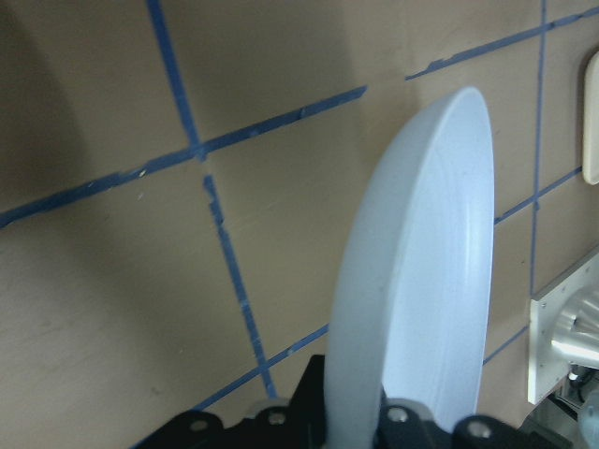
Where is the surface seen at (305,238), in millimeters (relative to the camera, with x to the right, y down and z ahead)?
(-2, 16, 459)

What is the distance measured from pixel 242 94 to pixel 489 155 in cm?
22.4

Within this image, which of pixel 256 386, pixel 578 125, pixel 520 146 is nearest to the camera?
pixel 256 386

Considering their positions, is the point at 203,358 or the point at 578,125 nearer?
the point at 203,358

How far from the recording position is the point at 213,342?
1.425 feet

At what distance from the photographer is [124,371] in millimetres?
392

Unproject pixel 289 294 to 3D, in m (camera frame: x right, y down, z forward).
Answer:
(-0.019, 0.076, 0.470)

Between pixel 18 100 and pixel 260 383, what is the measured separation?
355mm

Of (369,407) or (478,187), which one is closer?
(369,407)

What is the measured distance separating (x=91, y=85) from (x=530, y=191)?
0.61 meters

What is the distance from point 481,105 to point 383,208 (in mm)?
99

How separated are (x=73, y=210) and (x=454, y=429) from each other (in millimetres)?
314

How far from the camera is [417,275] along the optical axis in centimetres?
22.6

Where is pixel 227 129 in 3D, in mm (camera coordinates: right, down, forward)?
(-68, -81, 375)

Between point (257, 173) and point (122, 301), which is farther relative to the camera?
point (257, 173)

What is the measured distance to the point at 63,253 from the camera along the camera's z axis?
0.33m

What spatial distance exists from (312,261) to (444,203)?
265 millimetres

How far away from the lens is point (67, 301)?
0.35 meters

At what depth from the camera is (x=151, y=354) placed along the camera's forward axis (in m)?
0.40

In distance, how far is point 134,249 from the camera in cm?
36.3

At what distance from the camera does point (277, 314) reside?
18.46 inches

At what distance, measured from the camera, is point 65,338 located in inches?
13.94

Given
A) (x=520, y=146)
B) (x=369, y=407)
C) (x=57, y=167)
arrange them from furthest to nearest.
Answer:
1. (x=520, y=146)
2. (x=57, y=167)
3. (x=369, y=407)
